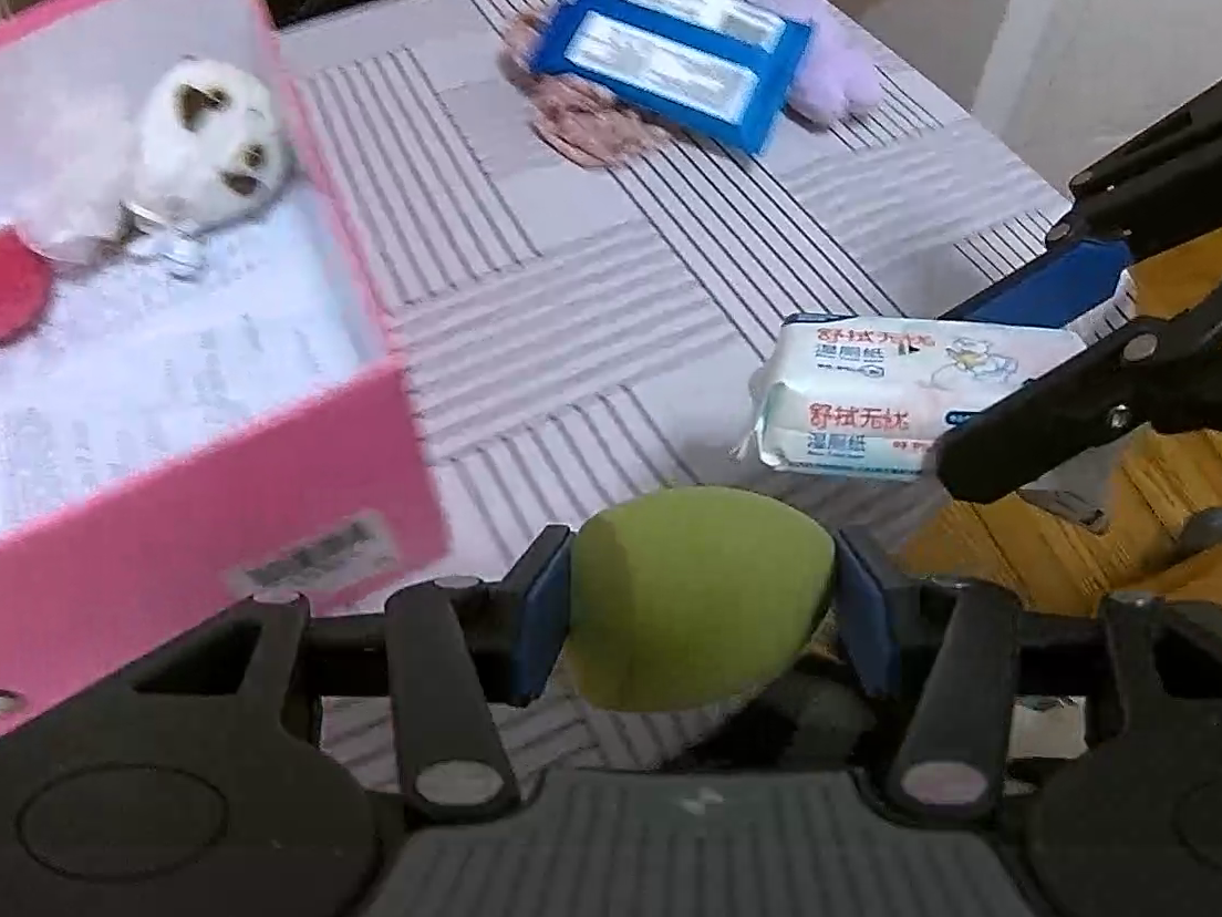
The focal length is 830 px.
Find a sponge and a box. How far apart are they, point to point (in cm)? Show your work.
Sponge: at (696, 589), depth: about 12.5 cm
Box: at (69, 549), depth: about 14.9 cm
Gap across the image: about 14.7 cm
Depth gap = 14.9 - 12.5 = 2.4 cm
Straight-line distance = sqrt(gap across the image^2 + depth gap^2) = sqrt(14.7^2 + 2.4^2) = 14.9 cm
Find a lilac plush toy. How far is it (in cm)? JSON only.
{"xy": [838, 80], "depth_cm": 41.9}
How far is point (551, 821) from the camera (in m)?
0.054
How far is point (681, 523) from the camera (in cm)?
13.1
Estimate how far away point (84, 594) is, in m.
0.162
